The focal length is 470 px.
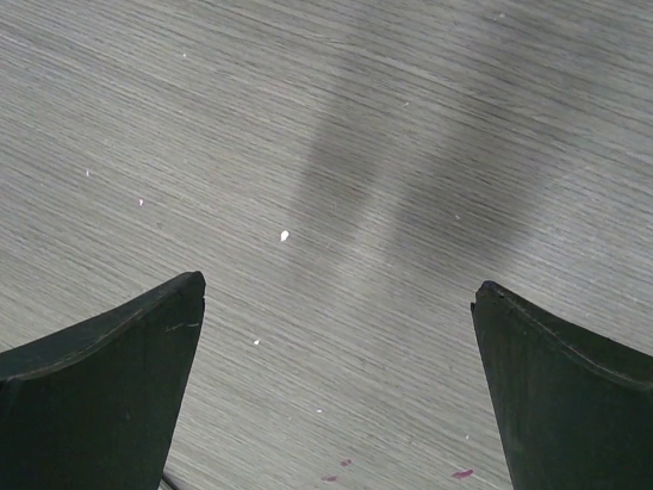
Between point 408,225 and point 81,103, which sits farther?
point 81,103

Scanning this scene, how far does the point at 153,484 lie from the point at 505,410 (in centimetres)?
8.9

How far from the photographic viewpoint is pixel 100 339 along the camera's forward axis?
9.2 centimetres

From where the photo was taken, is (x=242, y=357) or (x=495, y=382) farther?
(x=242, y=357)

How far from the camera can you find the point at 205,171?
0.23m

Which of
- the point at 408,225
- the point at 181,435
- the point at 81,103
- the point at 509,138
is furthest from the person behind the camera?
the point at 181,435

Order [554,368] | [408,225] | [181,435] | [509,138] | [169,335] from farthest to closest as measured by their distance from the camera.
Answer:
[181,435] → [408,225] → [509,138] → [169,335] → [554,368]

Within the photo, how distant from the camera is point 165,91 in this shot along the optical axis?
0.737ft

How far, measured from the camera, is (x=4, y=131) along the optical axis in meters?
0.26

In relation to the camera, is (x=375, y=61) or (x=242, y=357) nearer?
(x=375, y=61)

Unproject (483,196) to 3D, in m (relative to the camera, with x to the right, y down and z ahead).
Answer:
(0.067, -0.021, 0.196)

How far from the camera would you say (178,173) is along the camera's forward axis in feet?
0.77

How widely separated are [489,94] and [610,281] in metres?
0.09

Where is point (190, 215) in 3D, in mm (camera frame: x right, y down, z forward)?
(-69, -15, 240)

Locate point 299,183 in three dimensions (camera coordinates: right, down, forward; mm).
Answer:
(-12, -29, 218)

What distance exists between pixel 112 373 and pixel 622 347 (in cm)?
9.9

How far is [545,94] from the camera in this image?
17.9cm

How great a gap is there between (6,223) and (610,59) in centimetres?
31.8

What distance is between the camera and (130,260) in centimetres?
25.9

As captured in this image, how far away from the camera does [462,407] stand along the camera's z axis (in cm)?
22.7

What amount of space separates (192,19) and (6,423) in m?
0.19

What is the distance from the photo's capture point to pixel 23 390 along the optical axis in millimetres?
68

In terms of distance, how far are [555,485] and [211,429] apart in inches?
8.84
